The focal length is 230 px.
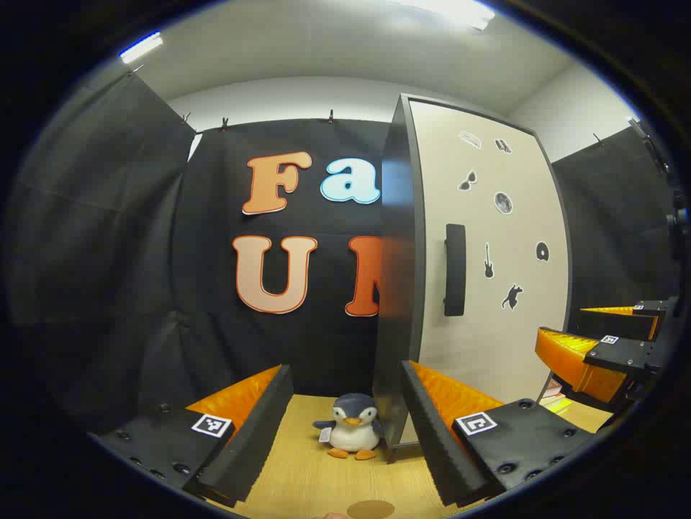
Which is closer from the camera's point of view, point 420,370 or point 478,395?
point 478,395

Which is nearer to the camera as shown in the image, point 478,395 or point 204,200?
point 478,395

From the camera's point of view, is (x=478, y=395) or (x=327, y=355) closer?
(x=478, y=395)

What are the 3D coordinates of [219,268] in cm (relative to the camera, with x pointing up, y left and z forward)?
(-3.8, 48.0, 78.8)

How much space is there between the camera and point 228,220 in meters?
0.803

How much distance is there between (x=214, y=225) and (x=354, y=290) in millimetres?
615

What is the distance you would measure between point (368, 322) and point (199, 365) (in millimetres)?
732

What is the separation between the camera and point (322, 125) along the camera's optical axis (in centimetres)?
87.2

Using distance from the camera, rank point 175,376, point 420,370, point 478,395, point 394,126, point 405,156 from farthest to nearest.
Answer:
point 175,376
point 394,126
point 405,156
point 420,370
point 478,395

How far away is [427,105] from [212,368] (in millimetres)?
1196

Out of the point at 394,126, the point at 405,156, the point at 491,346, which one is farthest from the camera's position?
the point at 394,126

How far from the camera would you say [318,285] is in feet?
2.530

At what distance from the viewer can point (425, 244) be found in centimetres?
33.4

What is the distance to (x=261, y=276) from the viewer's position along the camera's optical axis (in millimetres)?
780

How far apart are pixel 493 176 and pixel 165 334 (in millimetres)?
1133

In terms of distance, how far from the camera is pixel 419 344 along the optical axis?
0.320 metres

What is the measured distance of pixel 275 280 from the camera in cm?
78.2

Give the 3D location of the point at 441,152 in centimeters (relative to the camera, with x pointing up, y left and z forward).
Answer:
(21.4, -16.9, 34.1)

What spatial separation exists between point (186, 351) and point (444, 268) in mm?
981

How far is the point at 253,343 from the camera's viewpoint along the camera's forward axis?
2.467 ft

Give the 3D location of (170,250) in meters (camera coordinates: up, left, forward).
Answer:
(0.045, 0.717, 0.745)

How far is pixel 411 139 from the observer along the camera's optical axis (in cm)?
35.5

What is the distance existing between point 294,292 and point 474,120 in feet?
2.542
